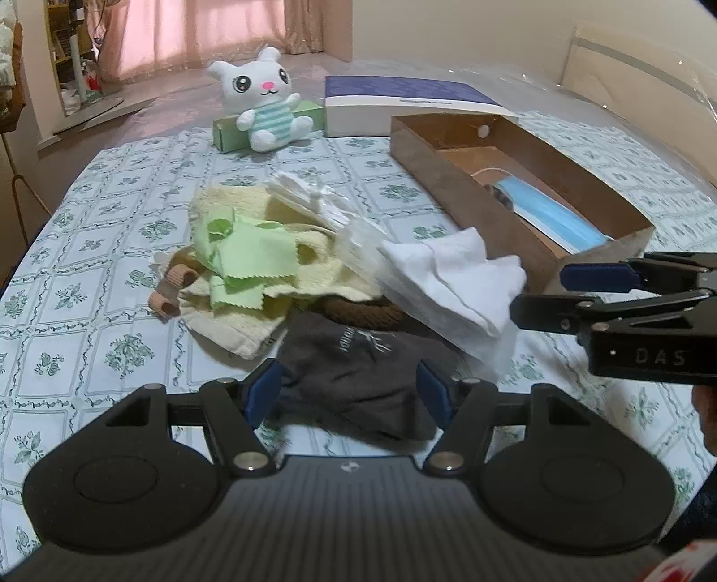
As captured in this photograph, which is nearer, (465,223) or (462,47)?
(465,223)

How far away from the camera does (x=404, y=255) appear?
21.4 cm

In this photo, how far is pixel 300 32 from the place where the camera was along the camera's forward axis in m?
1.51

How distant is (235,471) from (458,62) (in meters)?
1.65

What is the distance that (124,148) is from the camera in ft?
1.76

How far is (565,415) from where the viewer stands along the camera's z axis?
7.3 cm

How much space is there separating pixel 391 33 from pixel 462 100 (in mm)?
863

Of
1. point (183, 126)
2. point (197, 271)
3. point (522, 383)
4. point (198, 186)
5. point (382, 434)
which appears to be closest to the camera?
point (382, 434)

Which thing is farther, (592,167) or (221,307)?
(592,167)

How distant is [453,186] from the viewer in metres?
0.34

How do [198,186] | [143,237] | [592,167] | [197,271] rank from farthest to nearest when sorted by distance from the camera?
[592,167] → [198,186] → [143,237] → [197,271]

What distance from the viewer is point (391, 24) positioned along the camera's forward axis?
105.5cm

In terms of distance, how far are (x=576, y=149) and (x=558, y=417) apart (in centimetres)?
73.2

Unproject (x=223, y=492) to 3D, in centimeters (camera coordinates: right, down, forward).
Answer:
(-2.3, 3.9, 5.0)

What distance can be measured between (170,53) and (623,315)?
2225mm

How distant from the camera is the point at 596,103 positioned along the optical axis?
116.2 cm

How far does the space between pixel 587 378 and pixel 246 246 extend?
29.2 cm

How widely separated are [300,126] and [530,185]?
368 mm

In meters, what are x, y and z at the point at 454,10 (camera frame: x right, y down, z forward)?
(0.455, -1.188, 1.034)

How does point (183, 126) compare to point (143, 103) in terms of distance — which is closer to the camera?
point (183, 126)

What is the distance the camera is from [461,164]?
46.5 cm

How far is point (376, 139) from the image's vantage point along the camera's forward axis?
20.84 inches

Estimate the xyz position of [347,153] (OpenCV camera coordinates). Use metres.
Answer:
(-0.003, -0.200, 0.486)
